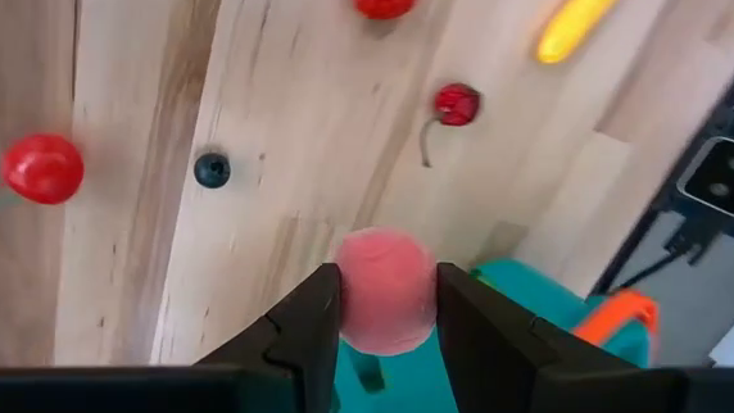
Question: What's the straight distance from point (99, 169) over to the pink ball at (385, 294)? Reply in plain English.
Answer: The estimated distance from the pink ball at (385, 294) to point (99, 169) is 13.7 centimetres.

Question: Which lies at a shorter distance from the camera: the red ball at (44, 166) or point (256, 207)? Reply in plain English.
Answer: In this photo, of the red ball at (44, 166) and point (256, 207), the one closer to the camera is the red ball at (44, 166).

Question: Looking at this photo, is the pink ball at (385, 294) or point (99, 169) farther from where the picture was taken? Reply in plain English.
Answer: Of the pink ball at (385, 294) and point (99, 169), the more remote from the camera is point (99, 169).

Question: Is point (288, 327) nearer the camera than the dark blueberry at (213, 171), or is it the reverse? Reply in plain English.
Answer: When point (288, 327) and the dark blueberry at (213, 171) are compared by distance to the camera, the closer is point (288, 327).

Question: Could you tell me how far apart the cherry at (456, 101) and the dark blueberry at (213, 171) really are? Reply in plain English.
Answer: A straight line from the cherry at (456, 101) to the dark blueberry at (213, 171) would be 11.4 centimetres long.

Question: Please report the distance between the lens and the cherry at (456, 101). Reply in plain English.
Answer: The cherry at (456, 101) sits 19.7 centimetres from the camera.

